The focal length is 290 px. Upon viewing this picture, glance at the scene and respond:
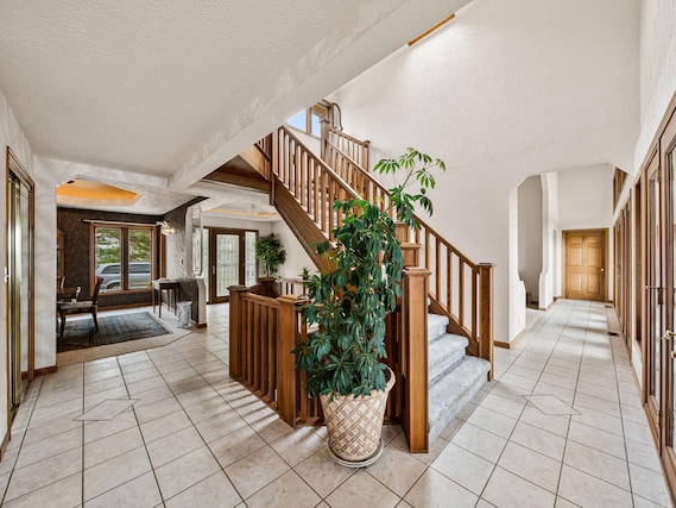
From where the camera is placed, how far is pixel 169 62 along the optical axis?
169 cm

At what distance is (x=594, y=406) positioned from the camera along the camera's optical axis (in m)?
2.38

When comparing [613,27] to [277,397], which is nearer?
[277,397]

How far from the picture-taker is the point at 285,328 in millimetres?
2281

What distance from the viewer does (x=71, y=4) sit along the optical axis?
4.25ft

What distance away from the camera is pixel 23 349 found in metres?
3.13

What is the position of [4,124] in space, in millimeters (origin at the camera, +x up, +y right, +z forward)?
(881, -2261, 2105)

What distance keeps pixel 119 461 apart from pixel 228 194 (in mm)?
3371

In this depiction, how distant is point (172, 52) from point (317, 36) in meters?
0.80

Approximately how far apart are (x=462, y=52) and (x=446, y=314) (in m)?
3.78

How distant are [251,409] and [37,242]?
3.10 m

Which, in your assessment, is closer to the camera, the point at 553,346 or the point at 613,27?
the point at 613,27

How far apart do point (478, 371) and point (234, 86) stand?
311cm

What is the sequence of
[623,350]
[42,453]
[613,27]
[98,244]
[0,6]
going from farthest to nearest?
[98,244] > [623,350] > [613,27] > [42,453] > [0,6]

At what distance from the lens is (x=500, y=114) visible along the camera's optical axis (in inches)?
151

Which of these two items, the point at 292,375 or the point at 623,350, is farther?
the point at 623,350

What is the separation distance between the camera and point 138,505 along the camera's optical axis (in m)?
1.59

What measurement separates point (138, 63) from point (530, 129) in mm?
4142

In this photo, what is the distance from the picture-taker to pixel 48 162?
3391mm

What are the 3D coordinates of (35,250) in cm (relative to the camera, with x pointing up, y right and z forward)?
(4, -329, 336)

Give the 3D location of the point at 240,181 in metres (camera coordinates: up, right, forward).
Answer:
(1.00, -1.33, 4.09)

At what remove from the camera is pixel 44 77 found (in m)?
1.87

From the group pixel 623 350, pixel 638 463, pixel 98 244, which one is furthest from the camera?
pixel 98 244
